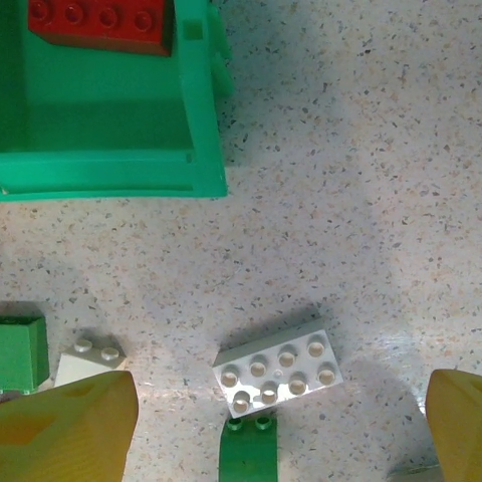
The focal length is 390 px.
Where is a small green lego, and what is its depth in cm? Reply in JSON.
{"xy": [10, 343], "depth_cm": 21.5}
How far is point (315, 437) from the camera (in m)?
0.232
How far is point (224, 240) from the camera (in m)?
0.219
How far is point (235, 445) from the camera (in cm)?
21.4
